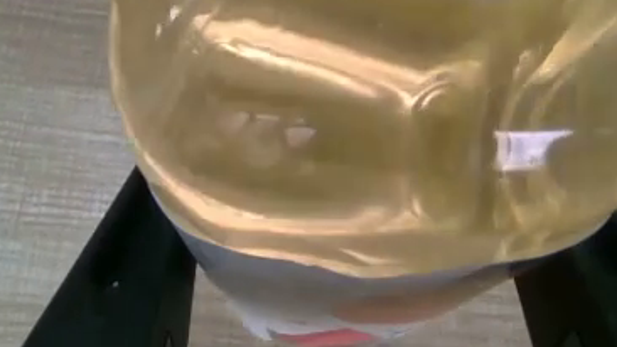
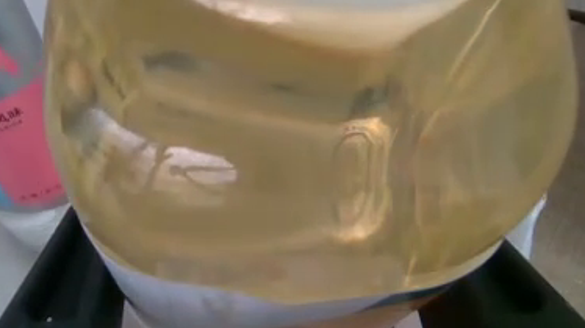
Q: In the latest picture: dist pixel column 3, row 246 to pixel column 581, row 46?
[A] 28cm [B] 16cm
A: [A] 28cm
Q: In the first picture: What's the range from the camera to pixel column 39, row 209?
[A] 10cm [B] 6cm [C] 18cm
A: [C] 18cm
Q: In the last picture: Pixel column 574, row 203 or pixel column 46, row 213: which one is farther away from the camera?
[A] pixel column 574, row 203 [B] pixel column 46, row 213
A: [A] pixel column 574, row 203
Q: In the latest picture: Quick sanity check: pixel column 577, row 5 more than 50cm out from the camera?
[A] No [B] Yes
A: [A] No
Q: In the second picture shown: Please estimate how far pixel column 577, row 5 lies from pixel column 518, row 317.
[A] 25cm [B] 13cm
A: [A] 25cm
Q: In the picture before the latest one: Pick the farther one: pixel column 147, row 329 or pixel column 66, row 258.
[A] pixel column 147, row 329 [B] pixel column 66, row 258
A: [B] pixel column 66, row 258
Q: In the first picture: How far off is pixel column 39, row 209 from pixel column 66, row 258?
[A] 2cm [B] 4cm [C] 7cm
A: [A] 2cm
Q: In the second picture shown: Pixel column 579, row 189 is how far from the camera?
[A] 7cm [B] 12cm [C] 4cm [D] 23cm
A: [D] 23cm
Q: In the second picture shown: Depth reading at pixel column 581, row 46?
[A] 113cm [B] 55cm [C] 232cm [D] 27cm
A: [D] 27cm
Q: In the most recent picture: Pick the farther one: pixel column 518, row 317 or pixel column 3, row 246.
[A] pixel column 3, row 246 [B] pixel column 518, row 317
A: [A] pixel column 3, row 246
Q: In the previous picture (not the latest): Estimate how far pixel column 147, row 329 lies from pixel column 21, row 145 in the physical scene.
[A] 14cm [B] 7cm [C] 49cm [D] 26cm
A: [A] 14cm
